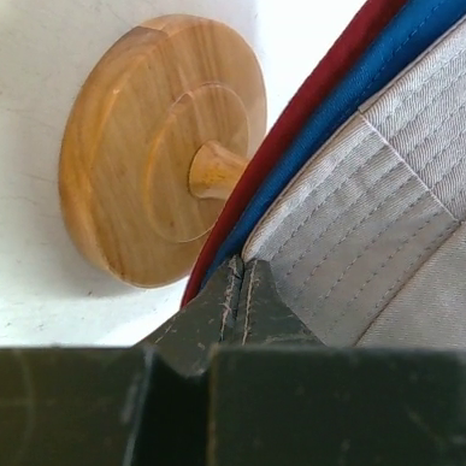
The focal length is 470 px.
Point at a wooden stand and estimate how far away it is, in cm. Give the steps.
Pixel: (165, 130)
Edges: (90, 260), (221, 24)
Size in pixels = √((221 − 90)² + (260 − 24)²) = 270 px
Real size ≈ 14.1 cm
Distance from the camera = focal length × real size / size in pixels = 470 × 14.1 / 270 = 24.5 cm
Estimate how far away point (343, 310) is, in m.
0.154
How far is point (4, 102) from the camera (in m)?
0.182
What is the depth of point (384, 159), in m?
0.146
